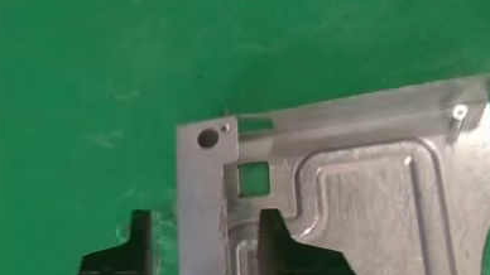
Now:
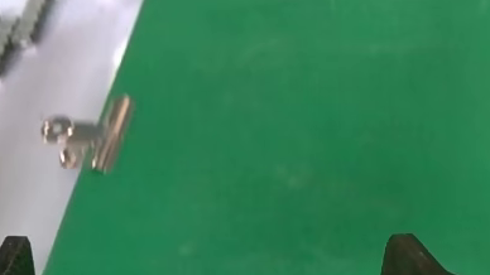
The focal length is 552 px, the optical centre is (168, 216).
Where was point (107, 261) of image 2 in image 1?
[53, 37]
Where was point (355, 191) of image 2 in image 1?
out of view
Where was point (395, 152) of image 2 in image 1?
out of view
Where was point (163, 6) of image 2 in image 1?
out of view
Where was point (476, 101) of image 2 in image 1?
out of view
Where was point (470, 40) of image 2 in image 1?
out of view
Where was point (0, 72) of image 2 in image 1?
out of view
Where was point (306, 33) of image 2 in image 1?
out of view
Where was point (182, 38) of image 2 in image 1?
out of view
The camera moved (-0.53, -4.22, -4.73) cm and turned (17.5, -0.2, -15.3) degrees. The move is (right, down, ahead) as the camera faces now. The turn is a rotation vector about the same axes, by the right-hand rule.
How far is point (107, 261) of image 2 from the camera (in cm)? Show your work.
In image 1: (53, 37)
Lens distortion: small
Corrected for the turn = (53, 37) rotated by (-17.5, 0.2, 15.3) degrees = (88, 188)
Disparity in y = 188 - 261 = -73 px
Pixels from centre = 188 - 216 = -28 px
Depth = (focal length × move down - pixels from centre × move ahead) / disparity = (552 × (-4.22) - (-28) × (-4.73)) / (-73) = (-2329.44 - 132.44) / (-73) = -2461.88 / (-73) = 33.7 cm
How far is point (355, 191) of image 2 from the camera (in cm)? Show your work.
In image 1: out of view, so can't triangulate
Depth by eye ≈ 32.0 cm
